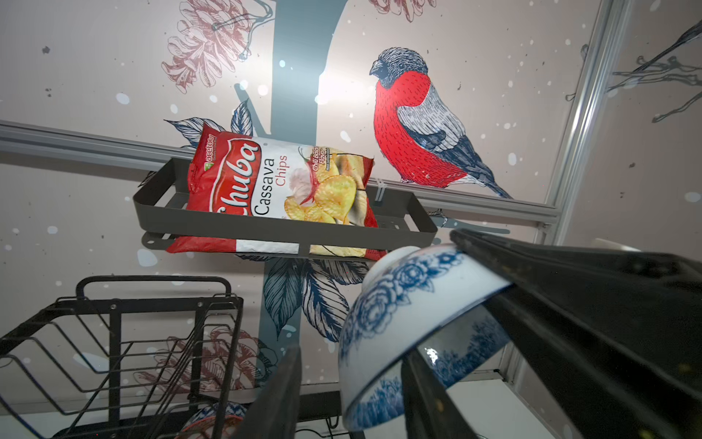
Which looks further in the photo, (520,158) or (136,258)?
(520,158)

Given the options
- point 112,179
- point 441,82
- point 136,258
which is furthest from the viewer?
point 441,82

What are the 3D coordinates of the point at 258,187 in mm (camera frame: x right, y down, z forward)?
(-129, -35, 348)

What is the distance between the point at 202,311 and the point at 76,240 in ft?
0.91

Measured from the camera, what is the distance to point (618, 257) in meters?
0.09

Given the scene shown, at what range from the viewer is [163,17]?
382 mm

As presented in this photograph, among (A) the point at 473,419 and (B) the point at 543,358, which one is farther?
(A) the point at 473,419

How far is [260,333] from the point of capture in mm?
521

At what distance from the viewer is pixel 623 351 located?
0.06 metres

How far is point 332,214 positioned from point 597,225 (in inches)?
22.49

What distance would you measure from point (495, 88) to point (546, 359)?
59.0 centimetres

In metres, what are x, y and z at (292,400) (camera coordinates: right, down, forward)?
(-0.020, 0.060, 0.084)

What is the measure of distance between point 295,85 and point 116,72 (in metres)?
0.27

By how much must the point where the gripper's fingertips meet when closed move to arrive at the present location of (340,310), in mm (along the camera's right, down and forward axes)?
(-19, 152, 462)

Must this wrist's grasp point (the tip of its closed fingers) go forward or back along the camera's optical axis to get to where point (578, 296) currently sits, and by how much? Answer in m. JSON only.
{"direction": "back", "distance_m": 0.022}

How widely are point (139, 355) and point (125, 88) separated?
0.44 m

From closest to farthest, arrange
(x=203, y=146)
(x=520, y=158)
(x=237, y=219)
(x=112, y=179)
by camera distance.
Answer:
(x=237, y=219) → (x=203, y=146) → (x=112, y=179) → (x=520, y=158)

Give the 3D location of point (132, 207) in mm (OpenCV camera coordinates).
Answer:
(-372, -11, 422)

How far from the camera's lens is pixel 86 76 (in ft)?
1.22

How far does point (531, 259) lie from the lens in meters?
0.09

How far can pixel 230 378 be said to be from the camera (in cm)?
23.0

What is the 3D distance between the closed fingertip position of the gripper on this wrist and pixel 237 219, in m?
0.25

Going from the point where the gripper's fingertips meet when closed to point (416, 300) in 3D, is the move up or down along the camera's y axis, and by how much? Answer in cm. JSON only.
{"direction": "up", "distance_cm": 2.0}

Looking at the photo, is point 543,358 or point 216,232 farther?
point 216,232

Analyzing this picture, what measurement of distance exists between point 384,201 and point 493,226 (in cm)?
30.9

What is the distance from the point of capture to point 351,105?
47.6 centimetres

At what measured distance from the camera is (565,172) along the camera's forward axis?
570 millimetres
